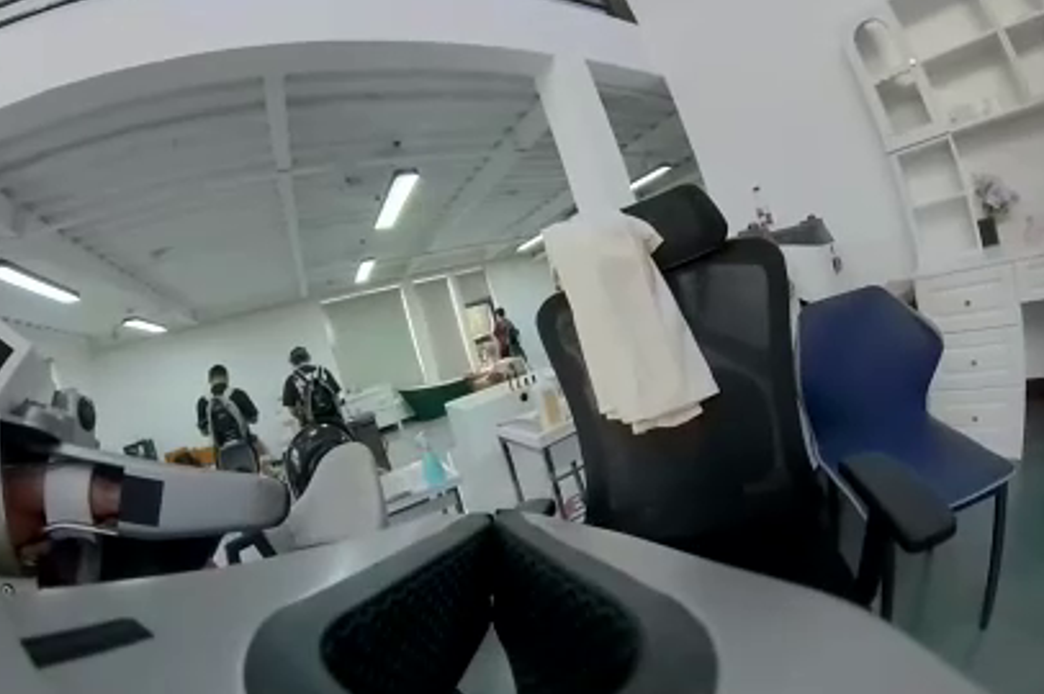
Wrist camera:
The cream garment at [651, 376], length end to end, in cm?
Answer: I make the cream garment at [651, 376] about 41.9 cm.
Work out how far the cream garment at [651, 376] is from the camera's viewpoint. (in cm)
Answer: Approximately 68.1 cm.
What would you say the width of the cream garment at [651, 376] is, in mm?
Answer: Probably around 193 mm.
